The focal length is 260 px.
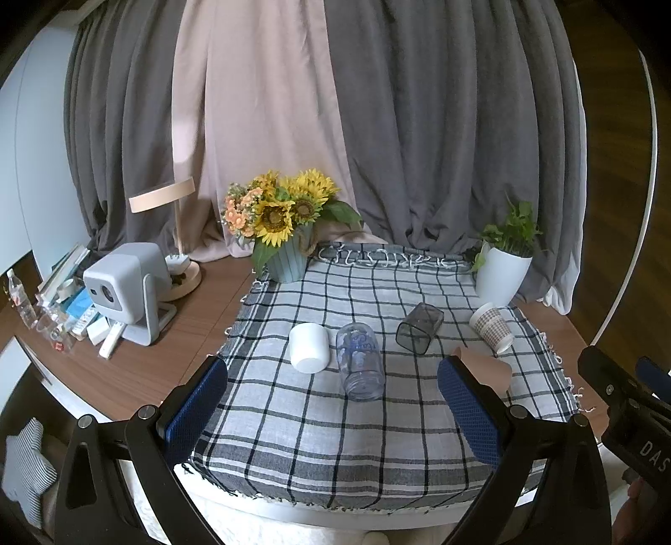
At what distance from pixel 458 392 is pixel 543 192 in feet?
2.248

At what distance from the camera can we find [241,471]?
0.259 metres

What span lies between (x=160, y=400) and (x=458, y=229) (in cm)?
78.7

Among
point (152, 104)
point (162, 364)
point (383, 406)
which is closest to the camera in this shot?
point (383, 406)

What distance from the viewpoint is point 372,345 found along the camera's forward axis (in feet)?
1.262

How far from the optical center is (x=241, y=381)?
389mm

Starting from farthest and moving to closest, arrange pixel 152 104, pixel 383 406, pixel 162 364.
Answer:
pixel 152 104
pixel 162 364
pixel 383 406

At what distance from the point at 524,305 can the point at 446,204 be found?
36.0 centimetres

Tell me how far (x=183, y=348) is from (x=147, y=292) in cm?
13.3

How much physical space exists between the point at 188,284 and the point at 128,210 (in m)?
0.382

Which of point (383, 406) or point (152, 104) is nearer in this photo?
point (383, 406)

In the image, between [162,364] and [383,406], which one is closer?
[383,406]

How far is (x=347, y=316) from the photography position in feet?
1.774

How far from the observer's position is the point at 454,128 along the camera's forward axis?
1.606 ft

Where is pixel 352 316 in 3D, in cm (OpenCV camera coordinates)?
(4.2, 6.8, 54.1)

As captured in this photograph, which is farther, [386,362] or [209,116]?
[209,116]

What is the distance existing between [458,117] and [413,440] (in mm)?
662

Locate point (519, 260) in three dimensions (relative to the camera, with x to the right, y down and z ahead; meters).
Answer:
(0.426, -0.056, 0.473)

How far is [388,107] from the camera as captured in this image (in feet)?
1.580

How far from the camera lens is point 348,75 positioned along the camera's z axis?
1.601 feet

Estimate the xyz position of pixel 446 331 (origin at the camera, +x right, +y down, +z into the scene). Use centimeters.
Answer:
(24.0, 9.9, 49.8)

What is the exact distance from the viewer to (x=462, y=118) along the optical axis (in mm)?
455

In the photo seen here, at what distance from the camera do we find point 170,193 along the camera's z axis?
459 mm
